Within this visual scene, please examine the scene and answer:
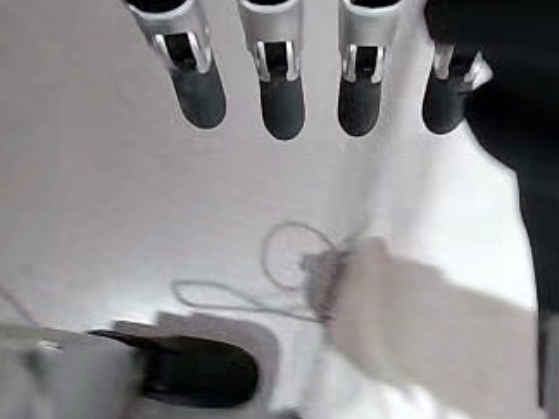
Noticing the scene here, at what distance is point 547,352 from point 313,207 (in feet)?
1.868

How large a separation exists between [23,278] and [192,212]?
0.206m

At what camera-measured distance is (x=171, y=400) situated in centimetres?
58.5

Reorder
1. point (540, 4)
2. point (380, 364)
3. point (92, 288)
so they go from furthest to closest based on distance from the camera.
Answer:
point (92, 288) > point (380, 364) > point (540, 4)

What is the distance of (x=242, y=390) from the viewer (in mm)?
592

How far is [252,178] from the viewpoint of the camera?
65.0 cm

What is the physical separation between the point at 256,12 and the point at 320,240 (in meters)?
0.481

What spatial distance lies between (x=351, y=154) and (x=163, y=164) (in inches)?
8.84

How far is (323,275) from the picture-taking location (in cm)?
62.2

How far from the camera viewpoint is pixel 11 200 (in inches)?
25.49

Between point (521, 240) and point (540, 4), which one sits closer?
point (540, 4)

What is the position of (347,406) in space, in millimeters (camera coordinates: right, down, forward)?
(52, 149, 395)

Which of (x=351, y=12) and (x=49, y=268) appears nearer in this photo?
(x=351, y=12)

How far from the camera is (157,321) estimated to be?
0.610 meters

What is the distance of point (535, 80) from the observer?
6.1 cm

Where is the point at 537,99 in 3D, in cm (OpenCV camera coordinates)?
(2.9, -1.2, 6.2)

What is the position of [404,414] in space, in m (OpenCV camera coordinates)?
(0.089, 0.146, 0.369)

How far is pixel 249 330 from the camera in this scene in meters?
0.610

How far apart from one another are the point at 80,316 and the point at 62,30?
35.4cm

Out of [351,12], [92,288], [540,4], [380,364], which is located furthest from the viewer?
[92,288]

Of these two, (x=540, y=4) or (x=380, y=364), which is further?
(x=380, y=364)

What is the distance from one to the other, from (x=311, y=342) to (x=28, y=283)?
1.086 feet

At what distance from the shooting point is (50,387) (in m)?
0.347
